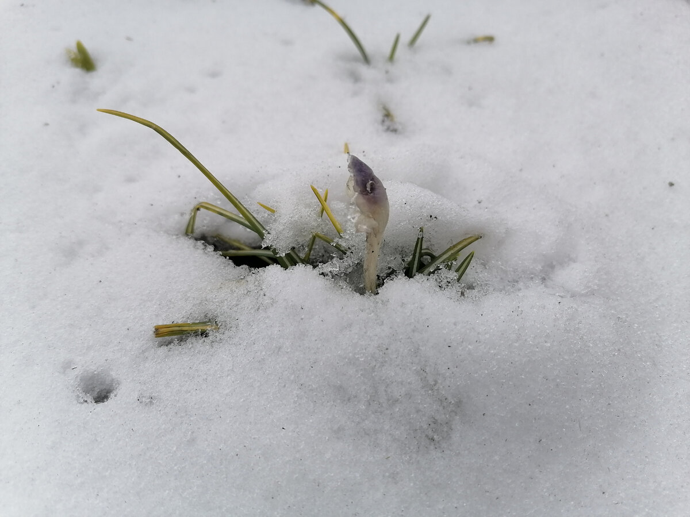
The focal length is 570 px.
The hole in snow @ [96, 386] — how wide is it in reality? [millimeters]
18 mm
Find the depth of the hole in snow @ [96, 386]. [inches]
10.0 in
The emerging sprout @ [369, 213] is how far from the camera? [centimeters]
21.7 cm
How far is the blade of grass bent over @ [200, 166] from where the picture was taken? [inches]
10.2 in
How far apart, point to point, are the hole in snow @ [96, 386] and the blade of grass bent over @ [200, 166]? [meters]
0.110 m
